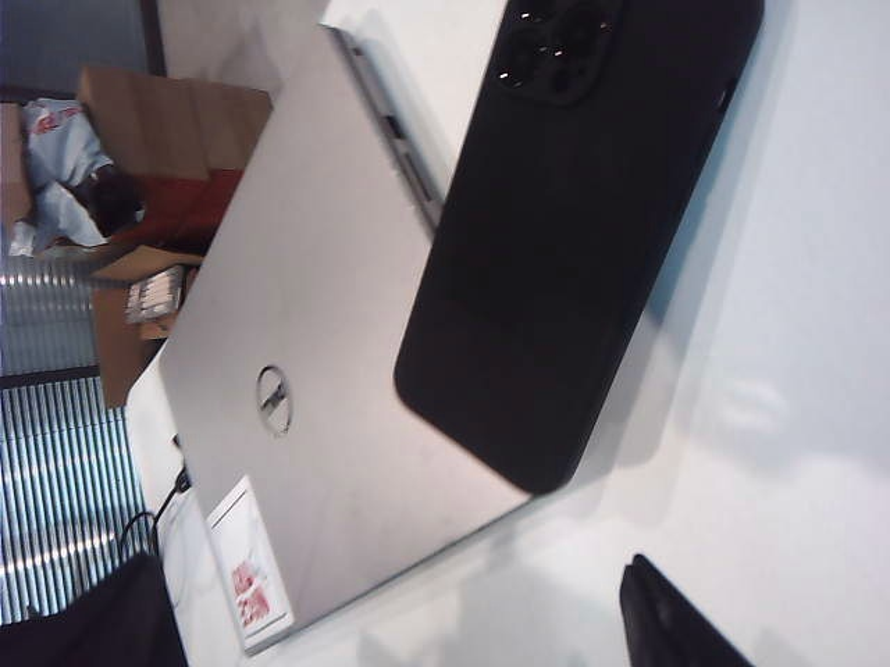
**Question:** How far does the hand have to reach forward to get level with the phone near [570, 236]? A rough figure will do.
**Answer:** ~5 inches.

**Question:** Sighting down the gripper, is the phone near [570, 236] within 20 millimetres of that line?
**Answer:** No.

